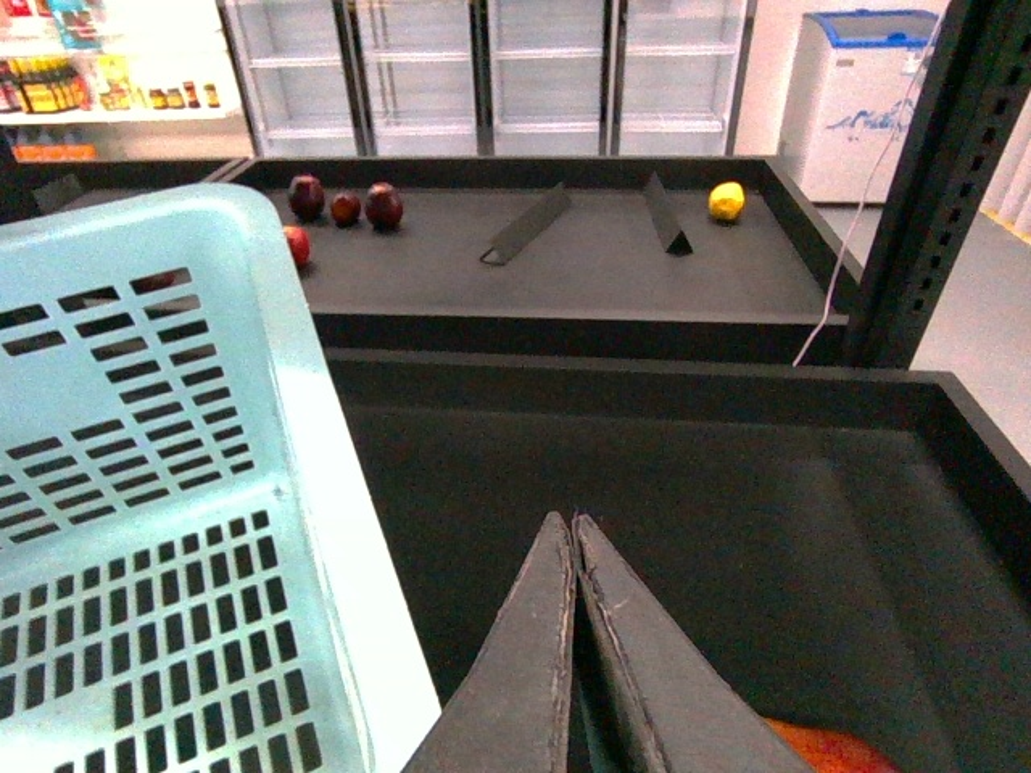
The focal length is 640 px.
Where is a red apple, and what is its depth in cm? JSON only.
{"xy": [306, 197], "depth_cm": 133.1}
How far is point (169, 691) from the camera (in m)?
0.32
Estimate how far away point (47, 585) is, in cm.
35.1
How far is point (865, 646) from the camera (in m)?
0.54
